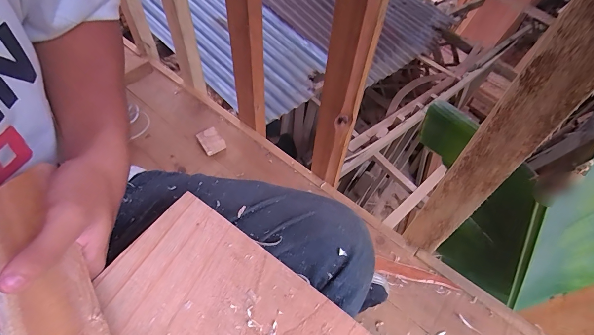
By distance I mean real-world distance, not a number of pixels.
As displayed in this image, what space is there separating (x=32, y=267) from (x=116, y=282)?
68 millimetres

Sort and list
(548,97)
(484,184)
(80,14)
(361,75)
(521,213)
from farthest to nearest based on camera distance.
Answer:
(521,213)
(361,75)
(484,184)
(80,14)
(548,97)

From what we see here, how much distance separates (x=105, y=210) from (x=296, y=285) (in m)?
0.155

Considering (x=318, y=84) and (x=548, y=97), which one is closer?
(x=548, y=97)

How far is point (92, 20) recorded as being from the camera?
0.311m

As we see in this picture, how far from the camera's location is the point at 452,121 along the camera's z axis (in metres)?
0.704

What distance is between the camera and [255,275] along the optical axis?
25.6 centimetres

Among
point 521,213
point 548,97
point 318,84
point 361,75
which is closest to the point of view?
point 548,97

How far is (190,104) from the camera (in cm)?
72.3

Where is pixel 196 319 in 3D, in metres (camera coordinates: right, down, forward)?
(-0.075, 0.114, 0.238)

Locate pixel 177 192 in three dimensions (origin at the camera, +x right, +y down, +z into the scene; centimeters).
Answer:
(-13.7, 2.8, 36.3)

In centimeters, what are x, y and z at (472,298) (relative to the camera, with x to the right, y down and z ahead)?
(26.3, 19.5, 46.9)

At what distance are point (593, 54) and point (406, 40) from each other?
7.417ft

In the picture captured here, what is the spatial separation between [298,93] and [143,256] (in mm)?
1581

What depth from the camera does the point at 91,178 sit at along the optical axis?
23.2cm

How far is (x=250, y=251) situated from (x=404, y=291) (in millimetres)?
316

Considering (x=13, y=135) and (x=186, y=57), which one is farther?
(x=186, y=57)

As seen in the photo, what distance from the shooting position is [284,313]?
0.802 feet

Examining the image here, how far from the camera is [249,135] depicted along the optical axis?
0.664 m

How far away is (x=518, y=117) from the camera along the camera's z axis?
0.975 ft

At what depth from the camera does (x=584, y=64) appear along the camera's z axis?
0.243 meters

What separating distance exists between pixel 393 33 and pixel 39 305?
266.2 centimetres

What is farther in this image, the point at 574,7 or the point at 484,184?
the point at 484,184
